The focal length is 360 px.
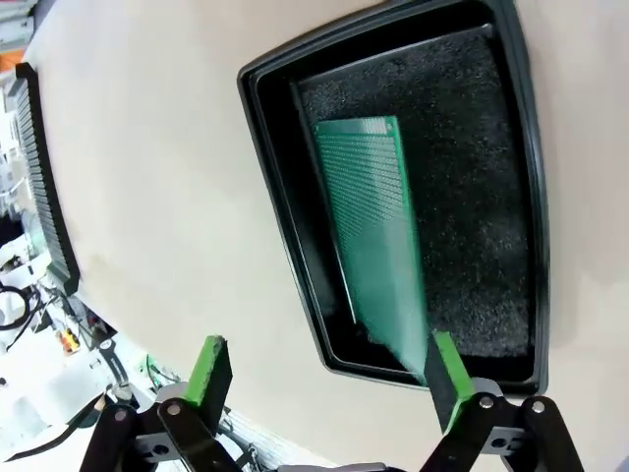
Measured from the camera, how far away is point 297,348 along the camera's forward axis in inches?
10.92

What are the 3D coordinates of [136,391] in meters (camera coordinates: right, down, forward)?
(-0.636, 0.522, 1.061)

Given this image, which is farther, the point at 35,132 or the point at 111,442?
the point at 35,132

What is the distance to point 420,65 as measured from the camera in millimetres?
137

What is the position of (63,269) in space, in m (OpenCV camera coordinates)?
(-0.546, 0.056, 0.625)

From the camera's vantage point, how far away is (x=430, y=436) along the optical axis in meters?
0.231

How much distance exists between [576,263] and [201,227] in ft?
0.889

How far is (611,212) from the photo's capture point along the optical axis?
0.385 feet

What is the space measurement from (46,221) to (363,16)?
0.777 metres

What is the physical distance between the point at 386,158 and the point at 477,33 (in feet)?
0.227

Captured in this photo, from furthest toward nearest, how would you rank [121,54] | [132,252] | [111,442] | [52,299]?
1. [52,299]
2. [132,252]
3. [121,54]
4. [111,442]

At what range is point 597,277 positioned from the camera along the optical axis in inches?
5.14

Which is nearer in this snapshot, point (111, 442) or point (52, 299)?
point (111, 442)

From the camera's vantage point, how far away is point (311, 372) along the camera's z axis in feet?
0.920

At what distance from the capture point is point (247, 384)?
0.355m

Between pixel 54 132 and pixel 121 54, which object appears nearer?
pixel 121 54

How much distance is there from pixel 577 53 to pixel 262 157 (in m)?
0.160

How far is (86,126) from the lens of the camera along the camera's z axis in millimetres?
371

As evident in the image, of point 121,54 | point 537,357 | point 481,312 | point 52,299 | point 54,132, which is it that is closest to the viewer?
point 537,357

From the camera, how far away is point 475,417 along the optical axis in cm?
8.3

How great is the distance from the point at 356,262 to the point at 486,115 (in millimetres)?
104

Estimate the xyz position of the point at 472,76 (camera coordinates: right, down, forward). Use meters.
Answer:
(0.065, -0.070, 0.126)

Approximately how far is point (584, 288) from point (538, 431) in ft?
0.327
